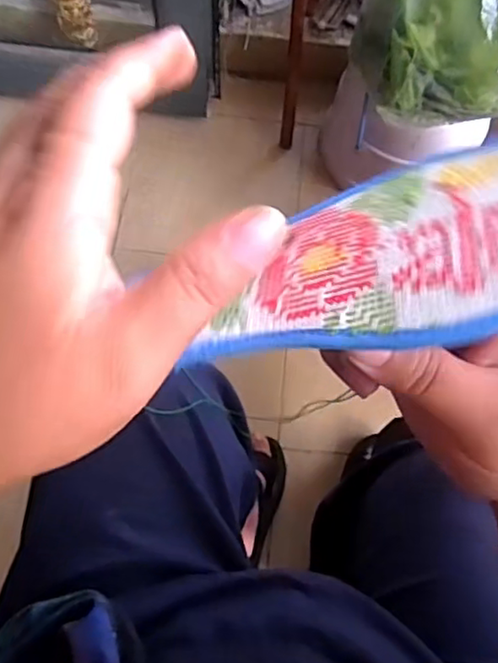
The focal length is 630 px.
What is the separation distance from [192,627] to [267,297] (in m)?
0.24

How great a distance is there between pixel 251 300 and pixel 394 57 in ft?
2.41

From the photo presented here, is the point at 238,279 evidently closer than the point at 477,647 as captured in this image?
Yes

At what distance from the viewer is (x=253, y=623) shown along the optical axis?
358 millimetres

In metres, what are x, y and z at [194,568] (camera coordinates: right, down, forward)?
(-0.036, 0.161, 0.445)

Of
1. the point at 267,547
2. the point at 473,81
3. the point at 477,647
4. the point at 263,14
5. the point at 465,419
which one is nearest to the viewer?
the point at 465,419

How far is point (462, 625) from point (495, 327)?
1.094ft

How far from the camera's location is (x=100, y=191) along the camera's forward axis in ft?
0.57

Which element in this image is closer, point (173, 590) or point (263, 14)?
point (173, 590)

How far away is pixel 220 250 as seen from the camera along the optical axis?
16.4cm

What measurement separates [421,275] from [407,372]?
36 millimetres

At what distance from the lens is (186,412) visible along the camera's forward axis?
1.500ft

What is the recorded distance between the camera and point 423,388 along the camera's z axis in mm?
199

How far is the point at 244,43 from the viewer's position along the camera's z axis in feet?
3.70

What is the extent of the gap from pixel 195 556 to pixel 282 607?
89 millimetres

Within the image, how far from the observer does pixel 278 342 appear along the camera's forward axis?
19.8 centimetres

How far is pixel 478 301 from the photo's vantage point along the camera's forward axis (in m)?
0.17

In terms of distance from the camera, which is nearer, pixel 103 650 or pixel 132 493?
pixel 103 650

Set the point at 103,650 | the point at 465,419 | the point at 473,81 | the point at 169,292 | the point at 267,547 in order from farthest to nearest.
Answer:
the point at 267,547, the point at 473,81, the point at 103,650, the point at 465,419, the point at 169,292

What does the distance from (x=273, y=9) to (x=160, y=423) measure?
0.96 m

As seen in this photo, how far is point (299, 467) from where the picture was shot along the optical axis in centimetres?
98.7

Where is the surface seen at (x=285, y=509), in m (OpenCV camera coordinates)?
(0.056, 0.264, 0.955)

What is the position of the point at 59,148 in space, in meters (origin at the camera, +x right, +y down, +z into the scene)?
(-0.051, -0.050, 0.172)
